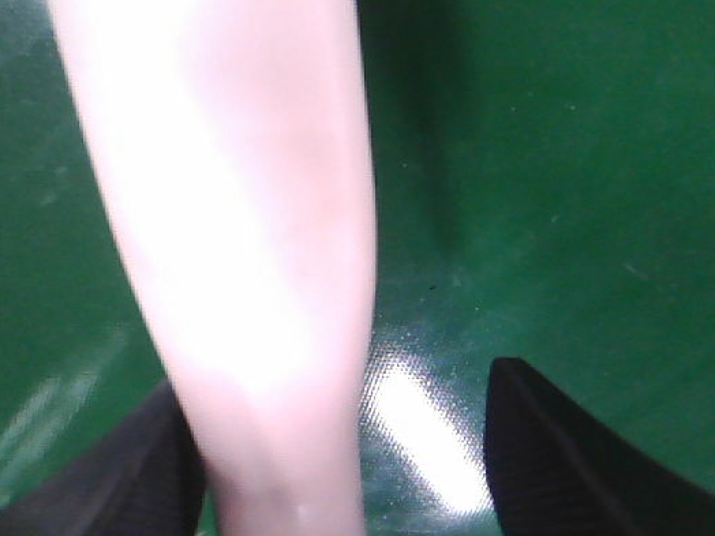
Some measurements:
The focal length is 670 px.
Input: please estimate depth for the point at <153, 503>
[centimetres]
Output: 9.0 cm from the camera.
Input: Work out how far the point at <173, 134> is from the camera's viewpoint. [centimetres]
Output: Depth: 8.5 cm.
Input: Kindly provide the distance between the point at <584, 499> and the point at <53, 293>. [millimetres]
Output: The distance is about 130 mm.
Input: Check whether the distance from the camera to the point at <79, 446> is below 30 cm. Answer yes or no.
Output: Yes
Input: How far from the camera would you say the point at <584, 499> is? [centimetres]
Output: Approximately 8.0 cm.
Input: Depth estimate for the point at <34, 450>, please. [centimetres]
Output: Maybe 17.8 cm.
